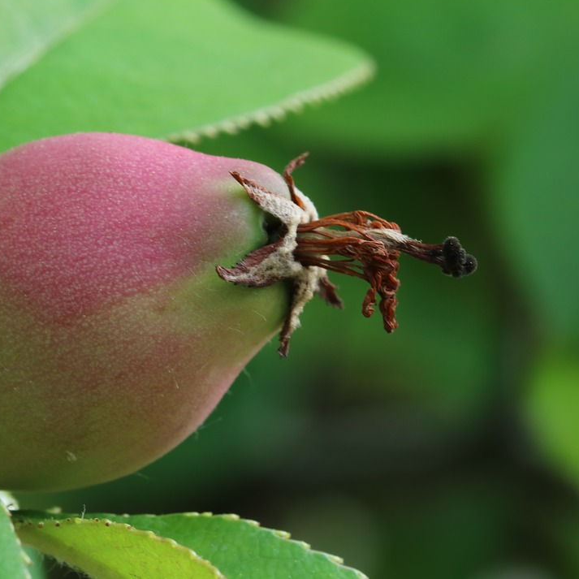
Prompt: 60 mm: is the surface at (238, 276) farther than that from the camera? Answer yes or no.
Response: Yes

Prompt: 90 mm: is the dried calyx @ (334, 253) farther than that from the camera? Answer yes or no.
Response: Yes

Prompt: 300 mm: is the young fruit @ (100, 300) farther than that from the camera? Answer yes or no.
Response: No

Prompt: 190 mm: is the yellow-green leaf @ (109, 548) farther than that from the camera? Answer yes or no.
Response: No

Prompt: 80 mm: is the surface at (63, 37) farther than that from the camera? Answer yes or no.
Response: Yes

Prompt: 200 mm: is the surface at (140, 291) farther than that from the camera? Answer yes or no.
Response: No

